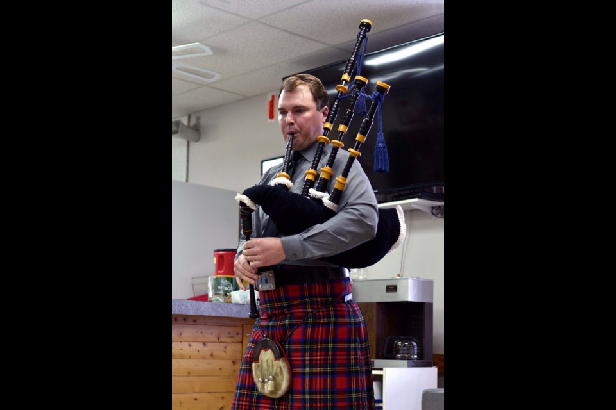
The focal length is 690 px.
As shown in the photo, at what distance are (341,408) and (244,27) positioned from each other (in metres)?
3.08

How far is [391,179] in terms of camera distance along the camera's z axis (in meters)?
4.21

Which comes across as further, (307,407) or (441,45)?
(441,45)

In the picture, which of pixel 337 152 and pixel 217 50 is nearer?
pixel 337 152

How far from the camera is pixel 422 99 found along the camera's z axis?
405 centimetres

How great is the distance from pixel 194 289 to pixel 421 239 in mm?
1806

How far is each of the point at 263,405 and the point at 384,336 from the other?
2.22 m

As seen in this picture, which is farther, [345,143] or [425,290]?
[345,143]

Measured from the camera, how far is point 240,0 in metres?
3.85

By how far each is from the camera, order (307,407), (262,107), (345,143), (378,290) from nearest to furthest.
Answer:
(307,407), (378,290), (345,143), (262,107)

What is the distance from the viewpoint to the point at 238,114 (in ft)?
19.0

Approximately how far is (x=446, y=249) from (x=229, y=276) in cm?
295

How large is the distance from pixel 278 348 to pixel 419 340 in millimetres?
2272

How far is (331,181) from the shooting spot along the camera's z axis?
70.0 inches

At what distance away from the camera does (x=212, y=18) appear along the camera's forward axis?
4117 mm

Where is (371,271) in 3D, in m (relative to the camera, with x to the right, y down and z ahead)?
(0.44, 0.46, 4.73)

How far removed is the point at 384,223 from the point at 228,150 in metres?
4.27

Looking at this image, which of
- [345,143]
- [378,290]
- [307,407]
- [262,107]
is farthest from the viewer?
[262,107]

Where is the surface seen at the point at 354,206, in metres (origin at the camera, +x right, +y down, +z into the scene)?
(0.11, 0.00, 1.65)

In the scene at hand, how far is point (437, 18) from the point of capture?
4.09 meters

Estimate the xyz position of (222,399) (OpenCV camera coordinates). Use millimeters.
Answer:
(-399, 915, 3221)

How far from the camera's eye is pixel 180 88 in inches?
215

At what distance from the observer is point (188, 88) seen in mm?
5465
